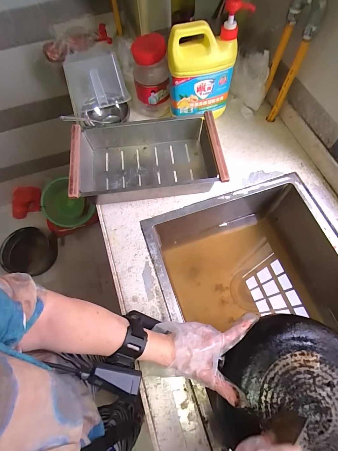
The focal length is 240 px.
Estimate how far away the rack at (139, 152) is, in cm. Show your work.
Edges: (69, 165), (223, 152)
Real size ≈ 36.9 cm
Apparent size = √((223 - 69)² + (165 - 152)²) = 155 px
Distance = focal length × real size / apparent size = 240 × 36.9 / 155 = 57.1 cm
